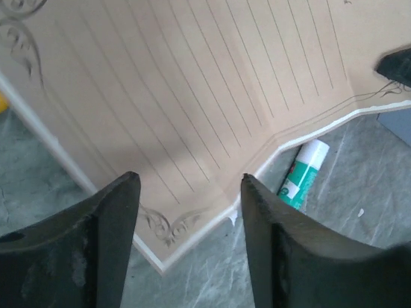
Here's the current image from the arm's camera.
- side-to-side offset of the envelope at x=186, y=79 from fingertips
Measure in mm.
- 5 mm to the left
- would 30 mm of forward travel leave the gripper short of the envelope at x=186, y=79
Return a boolean.
- True
